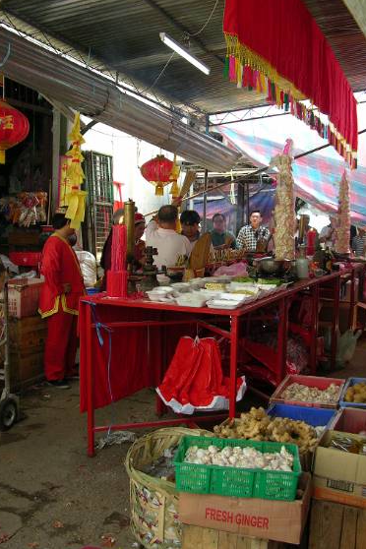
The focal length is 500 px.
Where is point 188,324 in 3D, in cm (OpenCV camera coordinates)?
(5, 45, 453)

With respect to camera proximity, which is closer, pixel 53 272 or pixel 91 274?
pixel 53 272

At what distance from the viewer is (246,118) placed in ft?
37.3

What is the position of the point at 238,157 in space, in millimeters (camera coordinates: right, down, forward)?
(1255, -2632, 11182)

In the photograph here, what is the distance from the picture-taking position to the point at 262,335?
510 cm

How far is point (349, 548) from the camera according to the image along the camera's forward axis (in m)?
2.11

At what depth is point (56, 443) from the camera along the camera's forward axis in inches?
148

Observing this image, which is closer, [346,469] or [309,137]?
[346,469]

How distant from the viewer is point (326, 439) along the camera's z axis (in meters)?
2.37

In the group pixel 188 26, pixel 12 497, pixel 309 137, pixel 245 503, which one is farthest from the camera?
pixel 309 137

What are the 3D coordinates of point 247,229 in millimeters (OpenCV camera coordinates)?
(1191, -827, 9162)

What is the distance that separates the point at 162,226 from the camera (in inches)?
186

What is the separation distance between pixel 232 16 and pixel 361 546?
2.78 m

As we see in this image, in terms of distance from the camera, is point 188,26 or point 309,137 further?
point 309,137

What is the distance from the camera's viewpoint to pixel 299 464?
6.70ft

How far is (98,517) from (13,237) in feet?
19.5

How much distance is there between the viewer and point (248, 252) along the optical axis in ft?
21.1

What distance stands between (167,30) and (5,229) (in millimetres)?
3977

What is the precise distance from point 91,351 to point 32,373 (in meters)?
1.96

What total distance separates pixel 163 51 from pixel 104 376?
5.68 meters

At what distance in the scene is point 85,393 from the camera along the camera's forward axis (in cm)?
353

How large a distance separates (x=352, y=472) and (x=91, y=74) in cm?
559

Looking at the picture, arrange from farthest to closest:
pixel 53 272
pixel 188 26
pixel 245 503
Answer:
pixel 188 26 > pixel 53 272 > pixel 245 503
